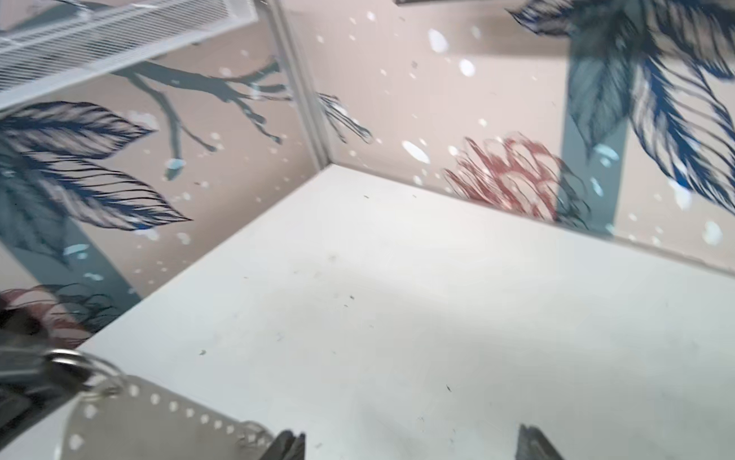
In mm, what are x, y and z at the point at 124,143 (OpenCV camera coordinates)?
(-390, -133, 673)

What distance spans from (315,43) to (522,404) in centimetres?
69.1

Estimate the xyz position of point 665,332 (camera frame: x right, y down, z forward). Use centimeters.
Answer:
(33.1, 10.6, 38.6)

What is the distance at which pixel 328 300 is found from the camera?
22.15 inches

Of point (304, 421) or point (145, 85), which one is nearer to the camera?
point (304, 421)

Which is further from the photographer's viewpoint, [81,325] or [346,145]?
[346,145]

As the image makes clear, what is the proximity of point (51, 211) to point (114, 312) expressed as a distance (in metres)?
0.19

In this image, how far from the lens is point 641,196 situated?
48.0 centimetres

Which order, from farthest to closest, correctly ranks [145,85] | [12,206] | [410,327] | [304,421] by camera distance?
[145,85] → [12,206] → [410,327] → [304,421]

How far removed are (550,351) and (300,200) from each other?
55.1 centimetres

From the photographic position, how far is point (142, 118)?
0.68m

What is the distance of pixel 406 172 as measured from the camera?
2.566 ft

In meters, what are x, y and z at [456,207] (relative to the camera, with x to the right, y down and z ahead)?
(0.157, -0.036, 0.647)

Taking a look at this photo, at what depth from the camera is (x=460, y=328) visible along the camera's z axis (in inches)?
18.30

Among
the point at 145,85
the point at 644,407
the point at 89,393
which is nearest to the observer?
the point at 89,393

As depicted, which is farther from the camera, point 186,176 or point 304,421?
point 186,176

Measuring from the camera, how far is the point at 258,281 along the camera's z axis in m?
0.64

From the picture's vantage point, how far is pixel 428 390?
1.366 feet

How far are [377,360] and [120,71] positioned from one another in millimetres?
577

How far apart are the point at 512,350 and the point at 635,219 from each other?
0.27 m

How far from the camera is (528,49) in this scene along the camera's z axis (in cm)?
49.3

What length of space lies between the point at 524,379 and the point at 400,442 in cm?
14.6

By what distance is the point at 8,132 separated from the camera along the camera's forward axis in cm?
58.0
